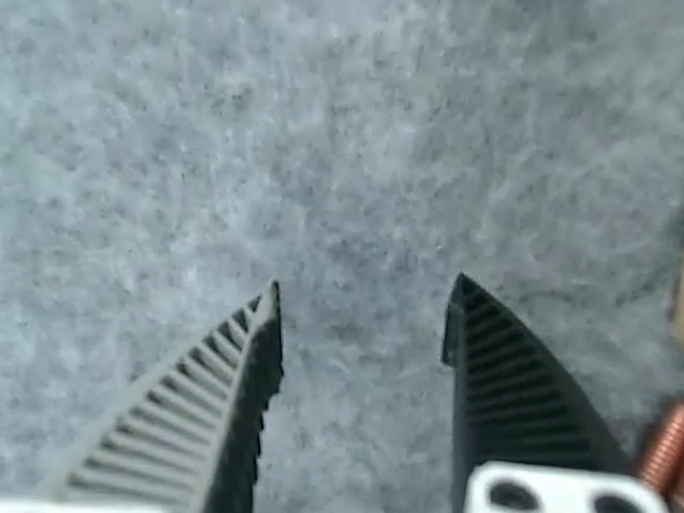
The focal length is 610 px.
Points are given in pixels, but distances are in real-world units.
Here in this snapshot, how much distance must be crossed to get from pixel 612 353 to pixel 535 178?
4.2 centimetres

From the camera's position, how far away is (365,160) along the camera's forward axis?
0.125 metres

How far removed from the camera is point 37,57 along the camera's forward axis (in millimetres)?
122

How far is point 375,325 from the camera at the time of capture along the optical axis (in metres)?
0.130

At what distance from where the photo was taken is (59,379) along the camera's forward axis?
132 mm

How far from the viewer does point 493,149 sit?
12.6 centimetres

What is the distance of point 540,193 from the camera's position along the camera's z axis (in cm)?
12.8

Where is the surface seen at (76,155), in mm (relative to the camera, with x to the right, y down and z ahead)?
(-54, -21, 125)

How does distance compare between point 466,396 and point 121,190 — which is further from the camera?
point 121,190

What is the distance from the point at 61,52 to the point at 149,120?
0.070 feet

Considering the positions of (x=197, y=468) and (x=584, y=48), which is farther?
(x=584, y=48)

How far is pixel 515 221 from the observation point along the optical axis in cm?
12.8

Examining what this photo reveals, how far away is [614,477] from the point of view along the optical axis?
0.266ft

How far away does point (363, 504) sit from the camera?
13.6 cm

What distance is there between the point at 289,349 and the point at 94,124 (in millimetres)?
61

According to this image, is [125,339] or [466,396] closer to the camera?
[466,396]

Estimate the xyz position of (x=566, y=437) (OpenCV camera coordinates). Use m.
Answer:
(0.032, 0.026, 0.089)

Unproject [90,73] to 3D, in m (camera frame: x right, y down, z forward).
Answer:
(-0.050, -0.036, 0.122)

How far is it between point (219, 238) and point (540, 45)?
0.256ft

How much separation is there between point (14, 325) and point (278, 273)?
0.187 feet

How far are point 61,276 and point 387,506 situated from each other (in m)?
0.085
